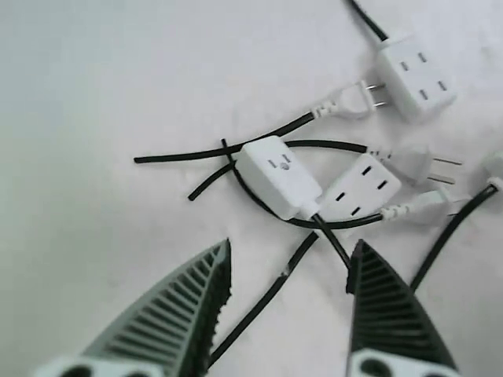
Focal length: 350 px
What's the grasp width for the white outlet block at (367, 184)? A rough figure will do. Say it as you would aloud.
Answer:
one inch
What distance is the white plug at (414, 162) from the camera at? A rough figure will do. Say it as you would aloud.
Answer:
nine inches
How long is the white outlet block at (367, 184) in reality? A rough figure will do. Say it as you would aloud.
Answer:
two inches
